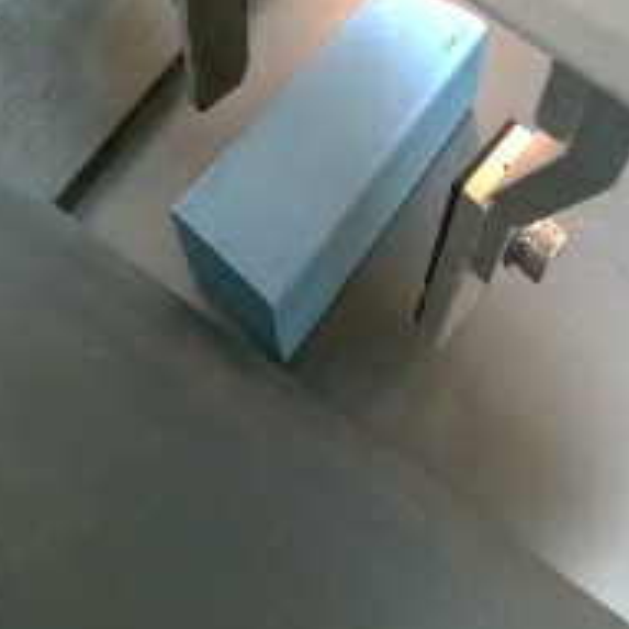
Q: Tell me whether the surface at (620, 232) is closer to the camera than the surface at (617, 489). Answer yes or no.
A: no
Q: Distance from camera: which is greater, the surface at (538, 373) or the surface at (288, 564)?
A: the surface at (538, 373)
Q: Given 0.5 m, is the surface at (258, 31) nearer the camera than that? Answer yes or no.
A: yes
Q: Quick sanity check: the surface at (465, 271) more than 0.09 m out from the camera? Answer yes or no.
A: yes
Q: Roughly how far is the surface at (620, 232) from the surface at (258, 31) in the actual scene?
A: 0.144 m
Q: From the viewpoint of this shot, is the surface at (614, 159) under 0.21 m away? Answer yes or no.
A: yes
